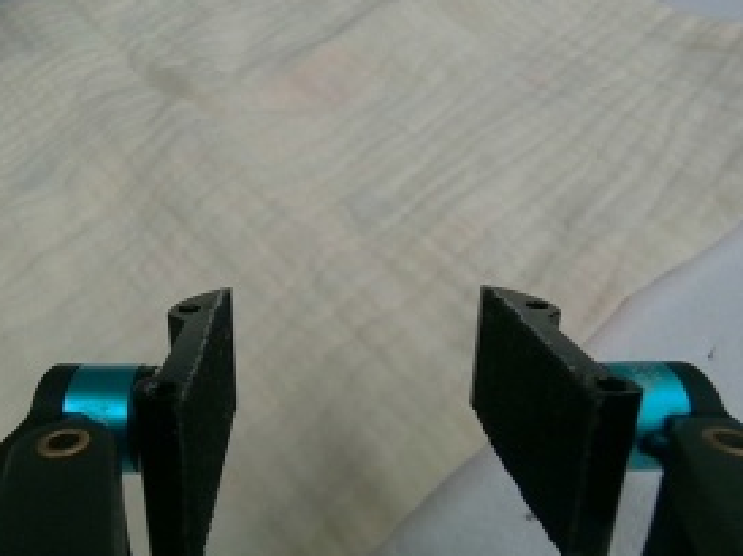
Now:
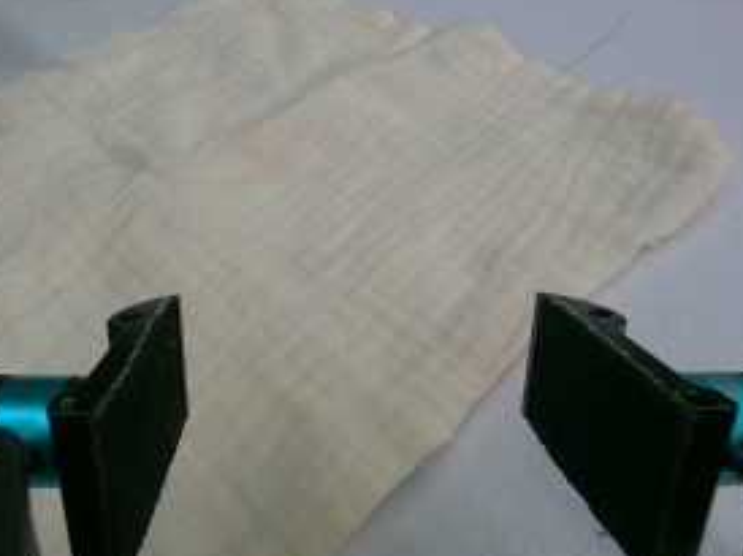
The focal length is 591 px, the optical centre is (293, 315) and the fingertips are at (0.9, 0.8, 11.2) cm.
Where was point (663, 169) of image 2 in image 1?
out of view
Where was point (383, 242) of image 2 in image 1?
[449, 189]
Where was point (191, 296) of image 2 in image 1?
[232, 239]
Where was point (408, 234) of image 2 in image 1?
[477, 181]
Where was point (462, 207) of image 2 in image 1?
[540, 154]
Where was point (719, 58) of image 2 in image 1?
out of view
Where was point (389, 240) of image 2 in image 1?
[455, 187]
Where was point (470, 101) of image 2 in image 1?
[553, 32]
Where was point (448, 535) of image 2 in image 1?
[514, 525]
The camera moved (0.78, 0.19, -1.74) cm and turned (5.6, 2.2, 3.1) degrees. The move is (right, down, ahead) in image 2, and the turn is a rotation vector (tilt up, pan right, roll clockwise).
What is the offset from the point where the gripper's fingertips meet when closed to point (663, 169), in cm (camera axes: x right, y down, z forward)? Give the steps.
Match in image 1: out of view, so can't triangulate
Depth by eye ≈ 20.0 cm
Right of the camera ≈ 12.7 cm
Down from the camera ≈ -5.0 cm
Offset = (right, down, depth) - fingertips = (12.7, -5.0, 20.0) - (0.9, 0.8, 11.2) = (11.8, -5.8, 8.8) cm
If I closed now, would that point be between the fingertips? no
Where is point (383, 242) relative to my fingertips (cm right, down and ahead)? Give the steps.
Match in image 1: (449, 189)
Lens distortion: small
Without the rotation = (449, 189) rotated by (-5.6, -2.2, -3.1) degrees = (417, 242)
Disparity in x = 417 - 383 = 34 px
Pixels from centre = 417 - 293 = 124 px
Depth = (focal length · move right - pixels from centre · move ahead) / disparity = (591 · 0.78 - 124 · (-1.74)) / 34 = (460.98 - (-215.76)) / 34 = 676.74 / 34 = 19.9 cm
Right of the camera = (x - centre x) · depth / focal length = (383 - 293) · 19.9 / 591 = 3.0 cm
Down from the camera = (y - centre y) · depth / focal length = (242 - 315) · 19.9 / 591 = -2.5 cm
Offset = (right, down, depth) - fingertips = (3.0, -2.5, 19.9) - (0.9, 0.8, 11.2) = (2.1, -3.3, 8.7) cm
If I closed now, would that point be between the fingertips? no
